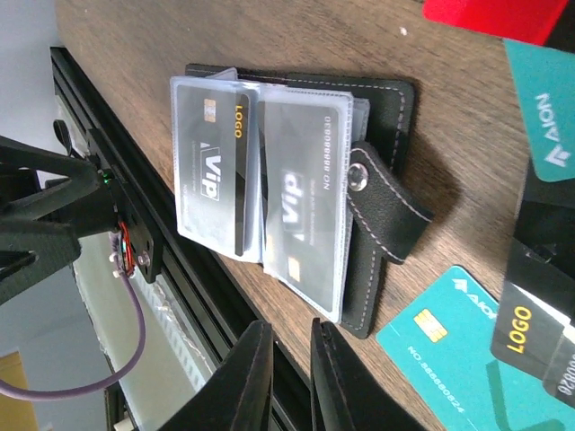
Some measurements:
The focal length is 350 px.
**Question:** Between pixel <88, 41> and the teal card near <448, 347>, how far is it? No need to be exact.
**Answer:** 43 centimeters

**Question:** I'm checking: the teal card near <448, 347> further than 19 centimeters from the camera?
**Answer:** Nope

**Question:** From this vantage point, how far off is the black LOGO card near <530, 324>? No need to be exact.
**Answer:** 10 centimeters

